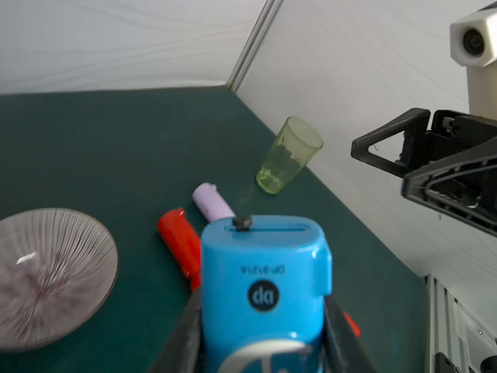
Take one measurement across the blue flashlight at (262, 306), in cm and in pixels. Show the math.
Physical size ~ 3.4 cm
Edge pixels: (202, 306), (324, 306)
Apparent size = 324 - 202 = 122 px
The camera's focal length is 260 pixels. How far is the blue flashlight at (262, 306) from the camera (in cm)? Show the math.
Depth = focal length * physical size / apparent size = 260 * 3.4 / 122 = 7.2 cm
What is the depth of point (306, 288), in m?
0.070
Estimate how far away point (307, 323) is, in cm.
7.1
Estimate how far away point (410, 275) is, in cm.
61.2
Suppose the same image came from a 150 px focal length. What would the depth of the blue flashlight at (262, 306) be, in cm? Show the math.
Depth = focal length * physical size / apparent size = 150 * 3.4 / 122 = 4.2 cm
